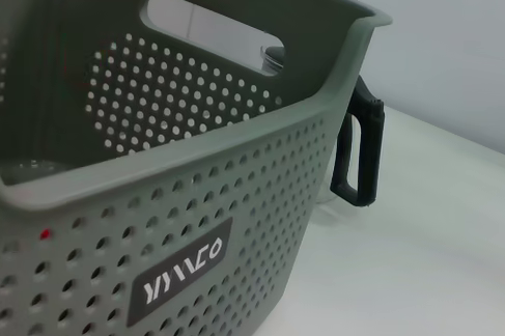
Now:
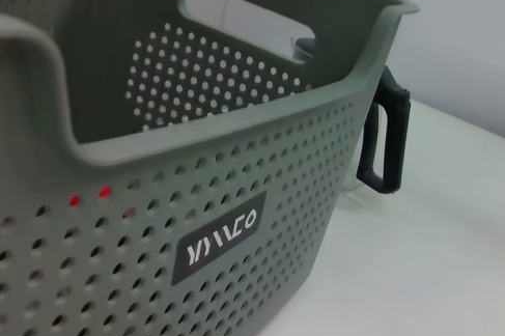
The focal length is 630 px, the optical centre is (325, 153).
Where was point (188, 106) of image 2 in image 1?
[152, 119]
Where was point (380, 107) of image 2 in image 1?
[353, 117]
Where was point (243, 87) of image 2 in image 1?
[210, 100]
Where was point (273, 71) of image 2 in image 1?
[241, 83]
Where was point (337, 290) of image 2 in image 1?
[311, 311]
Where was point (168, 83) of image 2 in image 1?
[131, 96]
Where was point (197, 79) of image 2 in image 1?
[162, 92]
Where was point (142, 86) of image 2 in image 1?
[103, 99]
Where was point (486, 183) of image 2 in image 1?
[462, 191]
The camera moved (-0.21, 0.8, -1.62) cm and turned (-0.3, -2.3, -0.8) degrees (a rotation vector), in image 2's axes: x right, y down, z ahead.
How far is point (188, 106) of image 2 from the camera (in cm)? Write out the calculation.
Match in image 1: (152, 119)
Lens distortion: small
Without the rotation = (152, 119) rotated by (0.3, 2.3, 0.8) degrees = (179, 114)
Shift in x = 179 - 188 = -9 px, too small to triangulate
Depth ≈ 47.1 cm
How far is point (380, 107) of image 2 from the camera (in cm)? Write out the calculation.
Match in image 1: (353, 117)
Lens distortion: small
Without the rotation = (353, 117) rotated by (0.3, 2.3, 0.8) degrees = (379, 114)
Shift in y = 114 - 107 = 7 px, too small to triangulate
Depth ≈ 56.1 cm
